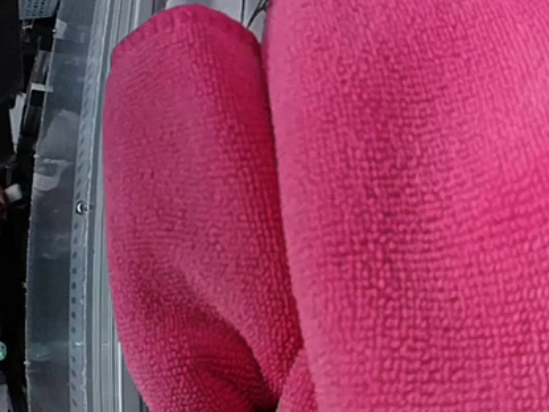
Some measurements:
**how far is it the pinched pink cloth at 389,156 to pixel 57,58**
That's roughly 0.67 m.

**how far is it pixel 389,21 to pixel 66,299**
That's roughly 0.34 m.

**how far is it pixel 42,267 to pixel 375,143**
That's roughly 0.50 m.

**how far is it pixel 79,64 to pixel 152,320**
That's roughly 0.39 m.

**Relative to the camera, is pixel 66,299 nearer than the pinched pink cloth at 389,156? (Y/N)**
N

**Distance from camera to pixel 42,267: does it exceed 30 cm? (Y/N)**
Y

